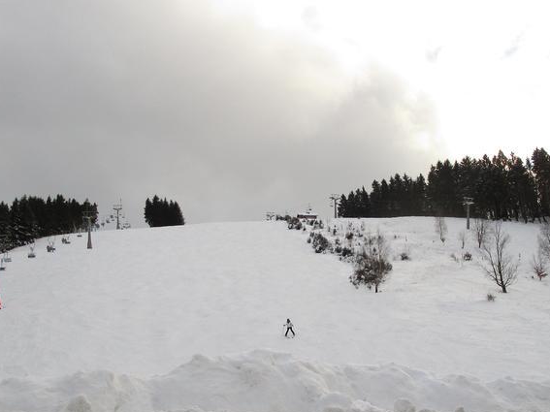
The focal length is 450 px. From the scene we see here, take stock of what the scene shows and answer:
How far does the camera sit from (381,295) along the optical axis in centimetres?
3020

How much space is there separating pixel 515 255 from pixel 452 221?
26.0m

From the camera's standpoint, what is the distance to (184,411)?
614 centimetres

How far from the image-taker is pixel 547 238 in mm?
47217

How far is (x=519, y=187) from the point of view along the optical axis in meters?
75.9

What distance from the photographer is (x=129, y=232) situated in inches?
2602

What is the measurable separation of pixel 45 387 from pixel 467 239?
6063 cm

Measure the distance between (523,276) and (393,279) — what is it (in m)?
14.9

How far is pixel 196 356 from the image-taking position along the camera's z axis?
8.15 meters

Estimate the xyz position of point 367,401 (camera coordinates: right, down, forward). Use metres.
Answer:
(1.46, 3.07, 6.89)

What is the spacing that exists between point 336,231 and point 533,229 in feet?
106

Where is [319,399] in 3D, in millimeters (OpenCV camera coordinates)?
(688, 2917, 6657)

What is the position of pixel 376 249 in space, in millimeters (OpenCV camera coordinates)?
(9624, 4176, 41527)

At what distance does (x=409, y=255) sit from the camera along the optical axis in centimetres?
5096

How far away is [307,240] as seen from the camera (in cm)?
5417

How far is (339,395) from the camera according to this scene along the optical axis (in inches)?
261

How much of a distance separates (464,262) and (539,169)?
39384 mm
